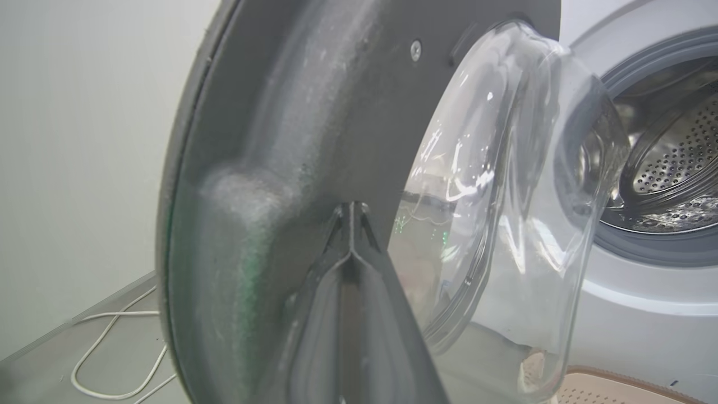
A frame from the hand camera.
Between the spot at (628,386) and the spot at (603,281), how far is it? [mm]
Around 171 millimeters
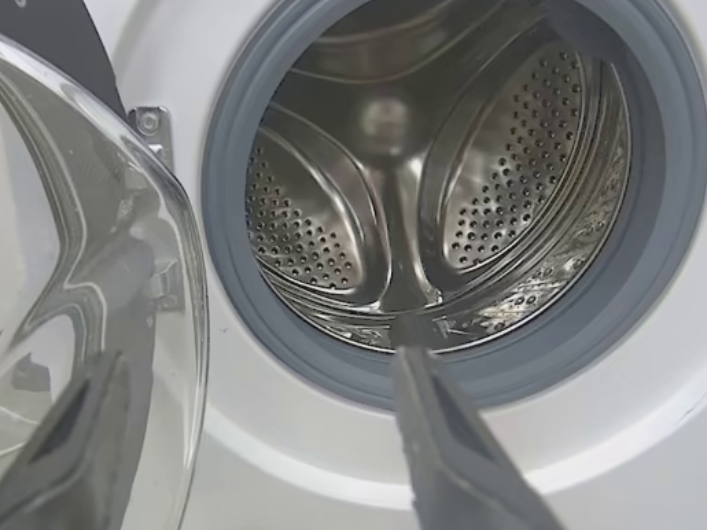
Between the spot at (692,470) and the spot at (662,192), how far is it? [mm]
Around 225 millimeters
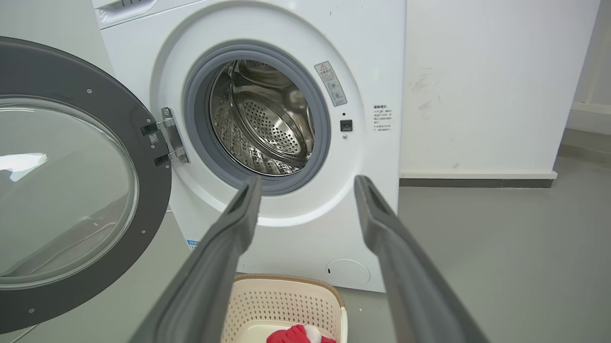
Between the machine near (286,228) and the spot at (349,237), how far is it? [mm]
Around 156 millimeters
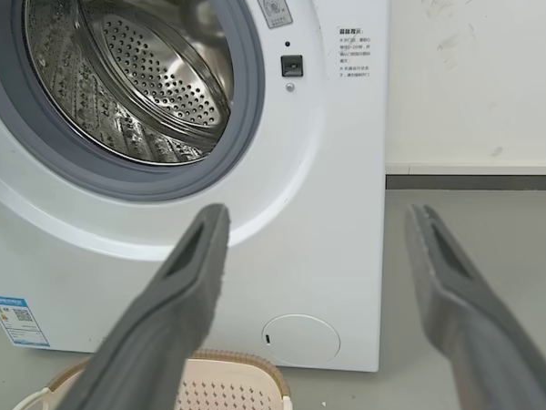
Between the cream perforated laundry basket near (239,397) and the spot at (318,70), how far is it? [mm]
Around 419 millimeters
